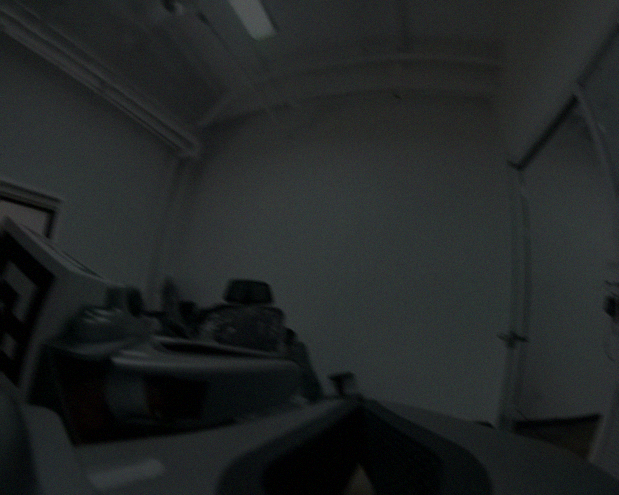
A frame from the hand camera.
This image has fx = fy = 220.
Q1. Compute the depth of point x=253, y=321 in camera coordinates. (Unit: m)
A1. It's 1.41m away.

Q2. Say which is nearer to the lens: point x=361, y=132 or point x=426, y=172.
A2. Point x=426, y=172 is closer to the camera.

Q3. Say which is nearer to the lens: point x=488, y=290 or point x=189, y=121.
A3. Point x=488, y=290, I think.

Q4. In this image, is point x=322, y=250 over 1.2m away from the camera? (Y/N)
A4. Y

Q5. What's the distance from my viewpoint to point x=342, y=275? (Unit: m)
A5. Somewhere near 1.81m.

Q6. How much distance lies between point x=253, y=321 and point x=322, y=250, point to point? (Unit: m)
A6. 0.84m or so.

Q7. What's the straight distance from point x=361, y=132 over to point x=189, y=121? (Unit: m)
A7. The distance is about 2.00m.

